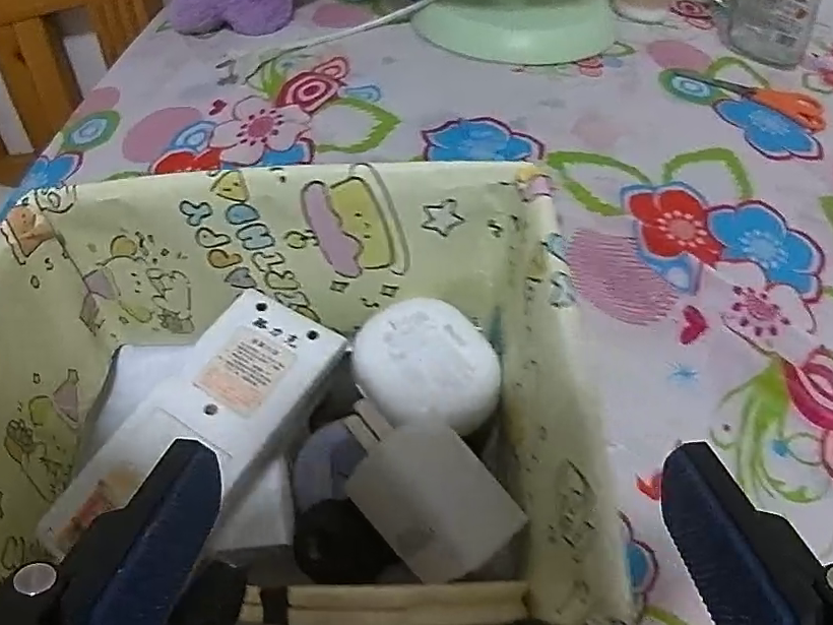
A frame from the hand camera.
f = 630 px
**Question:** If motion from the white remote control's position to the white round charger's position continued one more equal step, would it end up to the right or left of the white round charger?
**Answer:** right

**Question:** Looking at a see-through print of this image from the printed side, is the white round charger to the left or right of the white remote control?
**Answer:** right

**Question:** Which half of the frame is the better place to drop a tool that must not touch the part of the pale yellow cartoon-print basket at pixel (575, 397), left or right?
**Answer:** left

